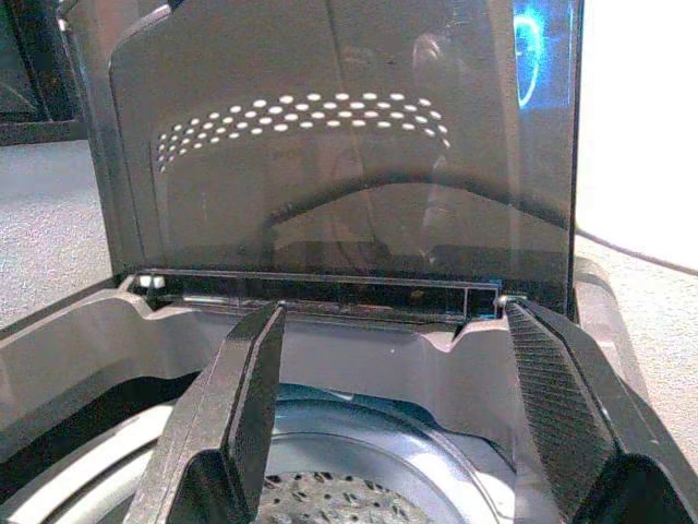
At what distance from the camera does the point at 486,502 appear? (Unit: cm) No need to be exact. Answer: 32 cm.
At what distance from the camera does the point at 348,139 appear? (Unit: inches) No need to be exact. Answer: 13 in.
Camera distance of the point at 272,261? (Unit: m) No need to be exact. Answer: 0.39 m.
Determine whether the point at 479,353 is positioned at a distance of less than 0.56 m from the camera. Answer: Yes.
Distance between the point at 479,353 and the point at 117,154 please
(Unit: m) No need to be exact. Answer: 0.36 m.
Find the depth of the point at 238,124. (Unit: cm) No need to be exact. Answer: 36 cm.
